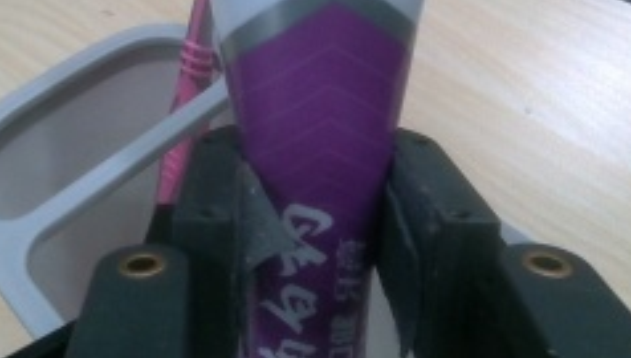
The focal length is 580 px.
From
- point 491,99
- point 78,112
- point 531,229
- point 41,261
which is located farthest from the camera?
point 491,99

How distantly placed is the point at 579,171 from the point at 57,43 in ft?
0.902

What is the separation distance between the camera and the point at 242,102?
0.277 feet

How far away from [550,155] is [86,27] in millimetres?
254

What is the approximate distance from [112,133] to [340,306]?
9.2 centimetres

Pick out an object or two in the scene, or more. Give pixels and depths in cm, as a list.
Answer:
- toothpaste tube (319, 67): 8.0 cm

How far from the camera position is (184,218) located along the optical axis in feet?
0.240

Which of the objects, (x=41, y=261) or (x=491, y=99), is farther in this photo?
(x=491, y=99)

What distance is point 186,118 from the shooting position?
4.72 inches

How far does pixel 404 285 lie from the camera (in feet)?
0.276

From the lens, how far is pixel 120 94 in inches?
5.96

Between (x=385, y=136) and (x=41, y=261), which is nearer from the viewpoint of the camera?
(x=385, y=136)

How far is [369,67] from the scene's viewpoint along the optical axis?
0.081 meters

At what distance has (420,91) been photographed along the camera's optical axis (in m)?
0.298

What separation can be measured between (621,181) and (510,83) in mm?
70

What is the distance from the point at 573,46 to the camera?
32.2 cm

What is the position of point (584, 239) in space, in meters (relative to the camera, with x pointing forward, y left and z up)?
(0.253, -0.110, -0.024)

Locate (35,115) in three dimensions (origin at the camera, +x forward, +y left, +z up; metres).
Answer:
(0.136, 0.070, 0.016)
